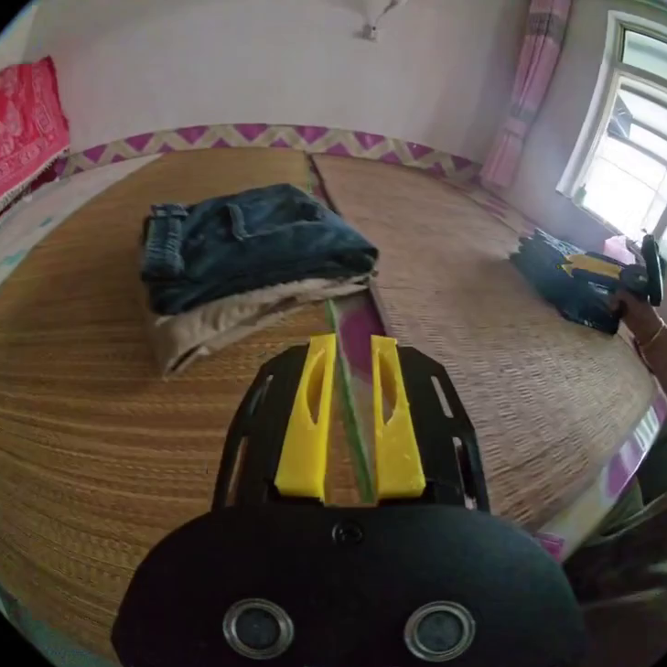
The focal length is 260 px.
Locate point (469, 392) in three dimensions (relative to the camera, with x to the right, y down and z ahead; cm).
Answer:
(22.7, 10.0, 38.8)

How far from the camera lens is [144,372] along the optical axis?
1.063 feet

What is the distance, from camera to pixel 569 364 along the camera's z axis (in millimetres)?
474

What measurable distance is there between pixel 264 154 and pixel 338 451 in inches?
71.17

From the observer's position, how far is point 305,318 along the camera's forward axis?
0.437 meters

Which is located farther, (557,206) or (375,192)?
(557,206)

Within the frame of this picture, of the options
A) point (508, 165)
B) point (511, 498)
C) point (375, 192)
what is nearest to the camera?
point (511, 498)

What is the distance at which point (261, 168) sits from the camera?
3.773 feet

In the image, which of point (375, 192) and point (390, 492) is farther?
point (375, 192)

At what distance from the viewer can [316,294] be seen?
45.4cm

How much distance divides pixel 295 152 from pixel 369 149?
62.8cm

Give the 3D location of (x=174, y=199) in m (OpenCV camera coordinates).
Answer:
(-0.604, -0.497, 0.796)

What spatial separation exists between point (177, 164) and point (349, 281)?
149.3 centimetres

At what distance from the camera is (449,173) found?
195.2 centimetres

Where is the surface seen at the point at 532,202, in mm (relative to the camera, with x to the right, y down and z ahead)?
(1556, -1056, 1508)

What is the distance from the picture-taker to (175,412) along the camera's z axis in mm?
294

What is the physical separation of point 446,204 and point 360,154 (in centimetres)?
104.5

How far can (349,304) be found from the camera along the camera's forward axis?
507 mm

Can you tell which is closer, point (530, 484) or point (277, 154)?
point (530, 484)

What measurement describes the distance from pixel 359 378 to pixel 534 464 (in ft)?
1.068

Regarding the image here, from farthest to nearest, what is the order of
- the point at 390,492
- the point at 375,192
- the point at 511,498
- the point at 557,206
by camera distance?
the point at 557,206
the point at 375,192
the point at 511,498
the point at 390,492

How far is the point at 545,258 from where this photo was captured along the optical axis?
0.686m

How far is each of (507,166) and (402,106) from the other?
0.992 m
